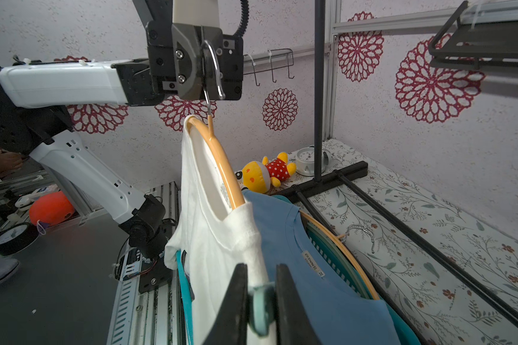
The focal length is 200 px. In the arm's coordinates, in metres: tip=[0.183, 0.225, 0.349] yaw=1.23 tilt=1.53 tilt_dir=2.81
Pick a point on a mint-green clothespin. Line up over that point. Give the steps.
Mint-green clothespin: pixel (261, 309)
Spot straight below the gripper: below the image
Gap right in the image ≈ 0.001 m
Gap up in the image ≈ -0.019 m, after correcting for the viewing angle (in raw pixels, the point is above the landing spot)
Image right, in the arm's axes = (cos(yaw), sin(yaw)) = (cos(1.23), sin(1.23)) = (0.334, 0.942)
Image up, in the arm's axes = (-sin(yaw), cos(yaw)) = (-0.942, 0.334)
Move = gap right × image right + gap up × image up = 0.001 × (0.334, 0.942) + (-0.019) × (-0.942, 0.334) = (0.018, -0.005) m
New position = tip + move = (0.183, 0.225) + (0.018, -0.005) = (0.201, 0.220) m
Distance to move = √(0.018² + (-0.005)²) = 0.019 m
Lined up to begin with (within 0.02 m)? 0.019 < 0.02, so yes
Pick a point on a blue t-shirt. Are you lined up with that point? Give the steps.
Blue t-shirt: pixel (319, 266)
Spot straight below the gripper: below the image
Gap right in the image ≈ 0.065 m
Gap up in the image ≈ 0.150 m
Image right, in the arm's axes = (cos(yaw), sin(yaw)) = (cos(1.23), sin(1.23)) = (0.334, 0.942)
Image up, in the arm's axes = (-sin(yaw), cos(yaw)) = (-0.942, 0.334)
Move = gap right × image right + gap up × image up = 0.065 × (0.334, 0.942) + 0.150 × (-0.942, 0.334) = (-0.120, 0.111) m
New position = tip + move = (0.183, 0.225) + (-0.120, 0.111) = (0.063, 0.336) m
Distance to move = √((-0.120)² + 0.111²) = 0.163 m
Lined up (within 0.02 m)? 0.163 ≥ 0.02, so no
